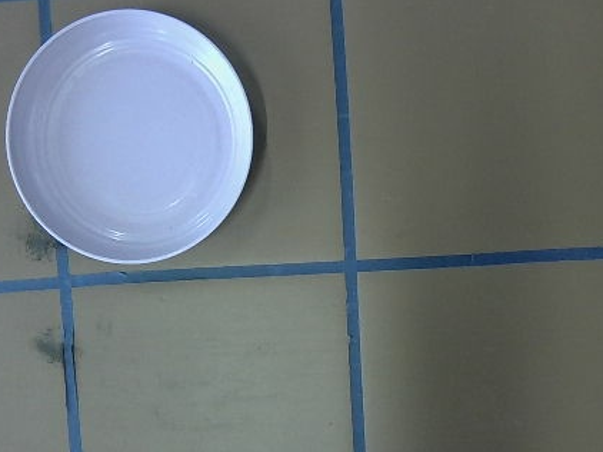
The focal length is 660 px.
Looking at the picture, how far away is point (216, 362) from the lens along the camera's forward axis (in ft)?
1.805

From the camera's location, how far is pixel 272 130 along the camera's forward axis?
1.779 ft

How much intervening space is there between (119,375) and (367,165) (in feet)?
0.892

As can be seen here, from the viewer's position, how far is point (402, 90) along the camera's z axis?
0.531 metres

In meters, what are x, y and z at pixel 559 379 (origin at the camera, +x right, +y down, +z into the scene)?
(0.208, 0.124, 0.521)

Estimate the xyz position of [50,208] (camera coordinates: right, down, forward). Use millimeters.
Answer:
(-203, -14, 545)

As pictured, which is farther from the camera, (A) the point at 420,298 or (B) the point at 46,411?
(B) the point at 46,411

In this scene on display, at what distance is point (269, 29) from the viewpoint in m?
0.541

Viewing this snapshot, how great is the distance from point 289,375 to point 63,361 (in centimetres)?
19.2

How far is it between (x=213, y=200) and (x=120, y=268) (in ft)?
0.324

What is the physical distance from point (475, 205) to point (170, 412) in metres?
0.305

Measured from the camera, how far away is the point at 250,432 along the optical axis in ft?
1.799

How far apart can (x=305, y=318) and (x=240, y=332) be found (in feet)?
0.180

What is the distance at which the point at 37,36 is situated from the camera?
0.561 m

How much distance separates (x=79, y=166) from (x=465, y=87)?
0.321 meters

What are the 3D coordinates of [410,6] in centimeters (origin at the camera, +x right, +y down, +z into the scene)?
(8.7, -17.5, 52.9)

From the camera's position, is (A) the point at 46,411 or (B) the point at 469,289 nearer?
(B) the point at 469,289

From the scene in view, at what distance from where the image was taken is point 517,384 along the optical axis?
1.721 feet

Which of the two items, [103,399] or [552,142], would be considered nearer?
[552,142]

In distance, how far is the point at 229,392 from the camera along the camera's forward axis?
1.803ft

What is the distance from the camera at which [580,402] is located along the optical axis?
519 mm
